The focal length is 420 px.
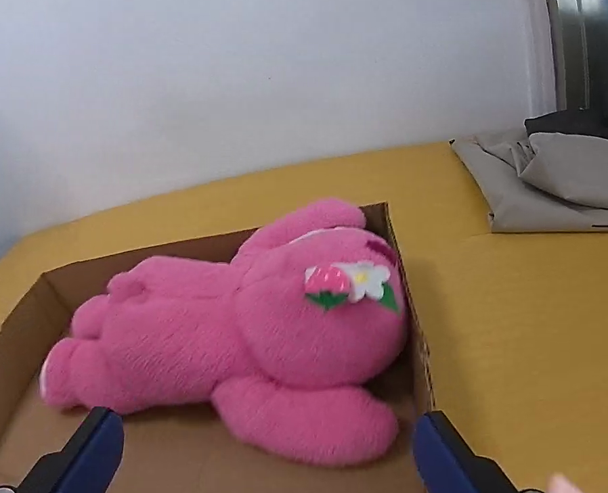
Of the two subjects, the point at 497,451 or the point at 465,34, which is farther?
the point at 465,34

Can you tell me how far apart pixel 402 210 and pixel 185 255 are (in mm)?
324

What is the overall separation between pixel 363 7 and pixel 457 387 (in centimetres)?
71.6

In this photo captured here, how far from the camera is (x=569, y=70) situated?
72.2 cm

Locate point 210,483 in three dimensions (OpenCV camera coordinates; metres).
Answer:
(-0.068, 0.178, 0.272)

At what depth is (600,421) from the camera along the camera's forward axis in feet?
0.806

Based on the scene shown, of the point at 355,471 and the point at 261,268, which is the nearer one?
the point at 355,471

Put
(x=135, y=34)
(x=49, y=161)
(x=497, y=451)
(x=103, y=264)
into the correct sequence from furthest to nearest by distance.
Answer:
(x=49, y=161) > (x=135, y=34) > (x=103, y=264) > (x=497, y=451)

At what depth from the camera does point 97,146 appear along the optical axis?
86.9 centimetres

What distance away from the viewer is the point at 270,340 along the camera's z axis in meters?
0.291

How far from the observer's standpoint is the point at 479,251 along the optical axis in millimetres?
478

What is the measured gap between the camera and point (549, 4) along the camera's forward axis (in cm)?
67.4

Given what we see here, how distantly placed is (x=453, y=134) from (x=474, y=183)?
26.7 centimetres

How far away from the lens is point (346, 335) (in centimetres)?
27.7

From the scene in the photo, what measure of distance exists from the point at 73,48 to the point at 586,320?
100.1 centimetres

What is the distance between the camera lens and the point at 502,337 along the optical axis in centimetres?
35.2

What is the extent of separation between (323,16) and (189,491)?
804mm

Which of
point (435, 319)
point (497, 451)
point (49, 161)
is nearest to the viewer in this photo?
point (497, 451)

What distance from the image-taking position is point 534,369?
31.0cm

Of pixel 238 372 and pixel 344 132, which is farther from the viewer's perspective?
pixel 344 132

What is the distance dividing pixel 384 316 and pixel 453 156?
58.6 cm

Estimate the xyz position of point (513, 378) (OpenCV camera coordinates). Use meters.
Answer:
(0.180, 0.106, 0.309)

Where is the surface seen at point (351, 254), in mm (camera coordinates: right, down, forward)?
(32, 5, 282)
